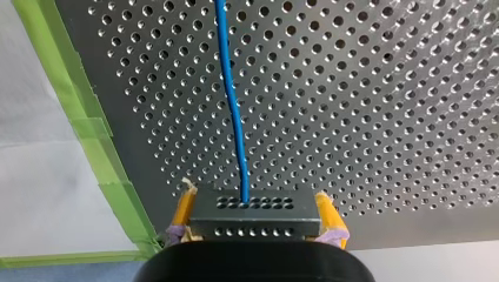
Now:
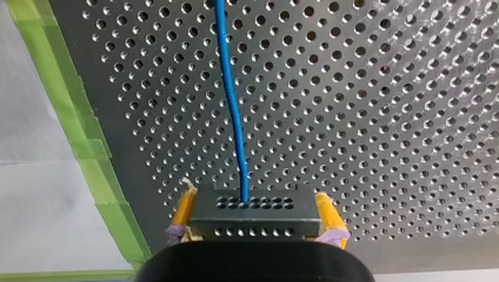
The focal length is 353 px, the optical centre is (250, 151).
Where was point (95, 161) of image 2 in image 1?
[97, 140]
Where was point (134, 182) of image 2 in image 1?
[136, 161]
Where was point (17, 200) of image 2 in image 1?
[20, 182]
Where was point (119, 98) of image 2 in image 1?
[117, 73]
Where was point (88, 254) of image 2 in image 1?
[94, 235]
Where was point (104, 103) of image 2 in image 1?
[102, 80]
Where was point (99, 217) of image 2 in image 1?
[103, 198]
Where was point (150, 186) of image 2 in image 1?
[152, 164]
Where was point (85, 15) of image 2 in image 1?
out of view
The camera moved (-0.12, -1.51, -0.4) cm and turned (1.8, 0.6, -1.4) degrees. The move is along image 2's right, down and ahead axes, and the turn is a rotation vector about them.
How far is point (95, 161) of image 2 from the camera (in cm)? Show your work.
In image 1: (97, 140)
Lens distortion: small
With the camera's turn undone = (97, 140) rotated by (-1.8, -0.6, 1.4) degrees = (93, 147)
Disparity in y = 147 - 161 = -14 px
Pixels from centre = 147 - 151 = -4 px
Depth = (focal length * move down - pixels from centre * move ahead) / disparity = (353 * (-1.51) - (-4) * (-0.4)) / (-14) = (-533.03 - 1.6) / (-14) = -534.63 / (-14) = 38.2 cm
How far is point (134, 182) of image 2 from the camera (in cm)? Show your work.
In image 1: (136, 161)
Lens distortion: small
With the camera's turn undone = (136, 161) rotated by (-1.8, -0.6, 1.4) degrees = (131, 169)
Disparity in y = 169 - 182 = -13 px
Pixels from centre = 169 - 151 = 18 px
Depth = (focal length * move down - pixels from centre * move ahead) / disparity = (353 * (-1.51) - 18 * (-0.4)) / (-13) = (-533.03 - (-7.2)) / (-13) = -525.83 / (-13) = 40.4 cm
